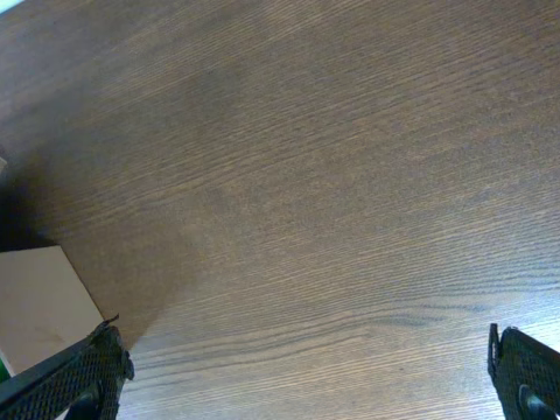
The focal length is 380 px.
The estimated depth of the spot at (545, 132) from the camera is 28 centimeters.
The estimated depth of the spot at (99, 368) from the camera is 9 centimeters.
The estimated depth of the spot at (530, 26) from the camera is 28 centimeters.
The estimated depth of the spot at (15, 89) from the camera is 43 centimeters.
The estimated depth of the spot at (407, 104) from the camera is 31 centimeters.
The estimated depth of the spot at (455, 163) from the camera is 30 centimeters.
